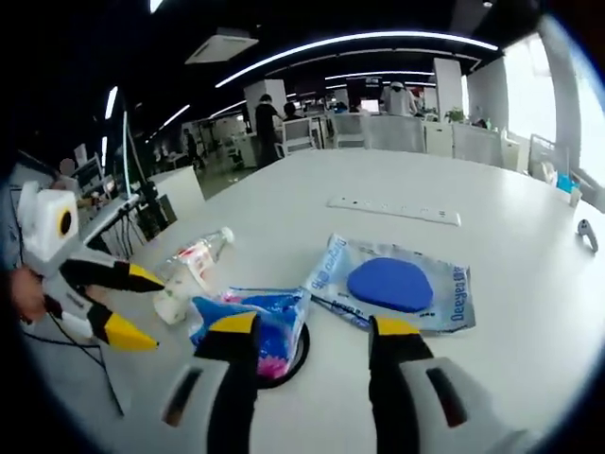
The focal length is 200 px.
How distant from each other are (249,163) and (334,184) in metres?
4.120

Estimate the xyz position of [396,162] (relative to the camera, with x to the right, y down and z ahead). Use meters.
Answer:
(0.328, -0.259, 0.678)

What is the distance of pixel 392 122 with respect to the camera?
3.823 feet

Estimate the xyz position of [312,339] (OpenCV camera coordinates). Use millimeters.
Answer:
(2, 121, 197)

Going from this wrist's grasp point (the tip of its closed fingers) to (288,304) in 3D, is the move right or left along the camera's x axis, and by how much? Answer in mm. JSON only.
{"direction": "left", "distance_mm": 35}

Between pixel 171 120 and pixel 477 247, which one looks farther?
pixel 171 120

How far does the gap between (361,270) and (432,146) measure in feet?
9.530

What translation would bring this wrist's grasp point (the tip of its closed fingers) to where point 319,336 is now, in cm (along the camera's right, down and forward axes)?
(-0.1, 6.3, 7.1)

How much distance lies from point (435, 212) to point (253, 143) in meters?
4.117

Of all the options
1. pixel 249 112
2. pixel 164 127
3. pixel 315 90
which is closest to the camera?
pixel 315 90

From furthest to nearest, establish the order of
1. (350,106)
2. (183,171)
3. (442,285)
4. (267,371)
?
(350,106) > (183,171) > (442,285) > (267,371)

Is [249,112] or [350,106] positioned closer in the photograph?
[350,106]

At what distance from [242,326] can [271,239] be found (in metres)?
0.291

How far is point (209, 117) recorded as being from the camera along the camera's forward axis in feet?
15.608

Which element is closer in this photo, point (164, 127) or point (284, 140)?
point (284, 140)

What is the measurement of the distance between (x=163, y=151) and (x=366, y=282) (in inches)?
244.50

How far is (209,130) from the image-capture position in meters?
4.899

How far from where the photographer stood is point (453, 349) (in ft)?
0.469

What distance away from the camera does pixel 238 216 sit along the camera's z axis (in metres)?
0.486

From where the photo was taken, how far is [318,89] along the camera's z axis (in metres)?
2.823

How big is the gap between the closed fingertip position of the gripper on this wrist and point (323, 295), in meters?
0.111

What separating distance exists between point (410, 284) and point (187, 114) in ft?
21.514

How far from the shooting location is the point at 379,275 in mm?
241

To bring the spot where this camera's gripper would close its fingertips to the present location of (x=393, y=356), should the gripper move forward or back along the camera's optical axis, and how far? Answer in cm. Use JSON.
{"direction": "back", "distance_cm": 6.6}

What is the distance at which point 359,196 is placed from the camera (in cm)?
47.3

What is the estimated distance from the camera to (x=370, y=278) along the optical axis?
0.792ft

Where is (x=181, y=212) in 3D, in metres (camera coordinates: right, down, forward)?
(-1.307, -0.178, 1.704)
